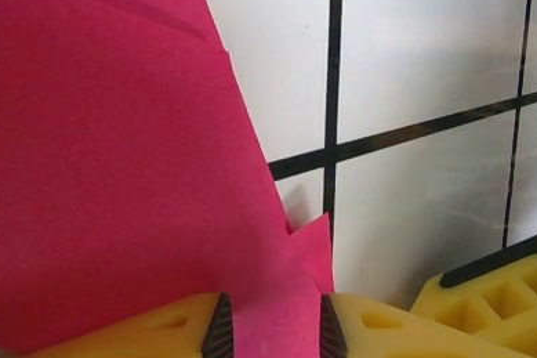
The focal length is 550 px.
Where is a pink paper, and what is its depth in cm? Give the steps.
Location: (50, 173)
Edge pixels: (19, 351), (126, 13)
Size in pixels = sqrt((126 - 19)^2 + (351 - 13)^2) = 355 px
Physical size: about 4.6 cm
Depth = focal length * physical size / size in pixels = 550 * 4.6 / 355 = 7.1 cm
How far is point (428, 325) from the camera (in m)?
0.08
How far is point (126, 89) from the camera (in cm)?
7.5
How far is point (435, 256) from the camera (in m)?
0.16
